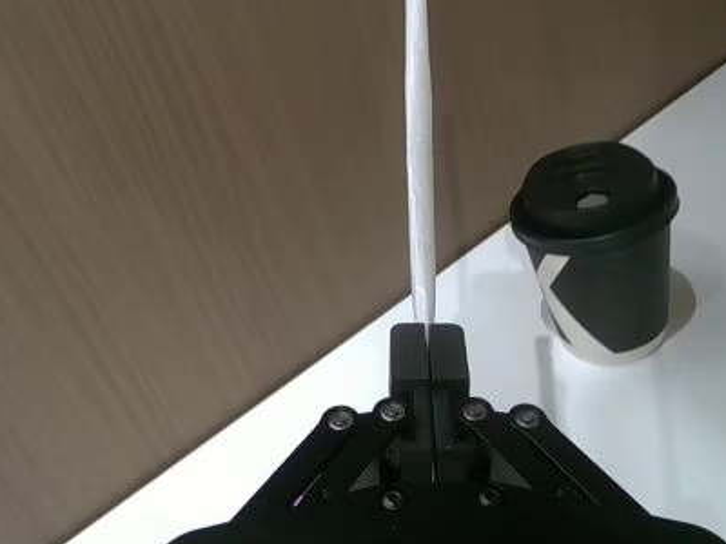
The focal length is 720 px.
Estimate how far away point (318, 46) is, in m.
0.445
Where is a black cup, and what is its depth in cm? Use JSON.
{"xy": [592, 209], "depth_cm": 35.8}
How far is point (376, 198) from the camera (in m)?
0.498
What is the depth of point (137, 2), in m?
0.373
